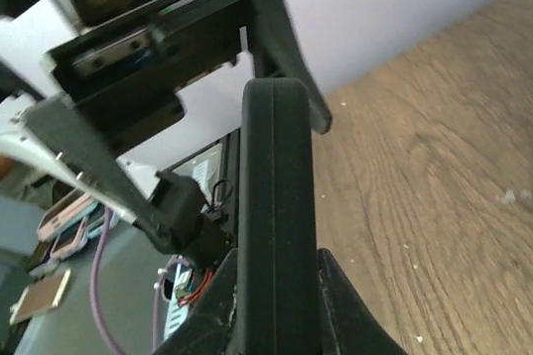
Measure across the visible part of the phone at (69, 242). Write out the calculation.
Real span ≈ 9.7 cm
Opposite edges: (50, 256), (87, 230)
Span in pixels = √((87 − 50)² + (256 − 230)²) = 45 px
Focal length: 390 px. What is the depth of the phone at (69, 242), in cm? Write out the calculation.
Distance = focal length × real span / span in pixels = 390 × 9.7 / 45 = 84.1 cm
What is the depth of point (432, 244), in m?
0.39
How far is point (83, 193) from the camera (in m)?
0.86
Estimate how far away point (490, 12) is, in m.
0.60
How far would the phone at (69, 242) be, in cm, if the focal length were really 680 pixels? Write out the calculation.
Distance = focal length × real span / span in pixels = 680 × 9.7 / 45 = 146.6 cm
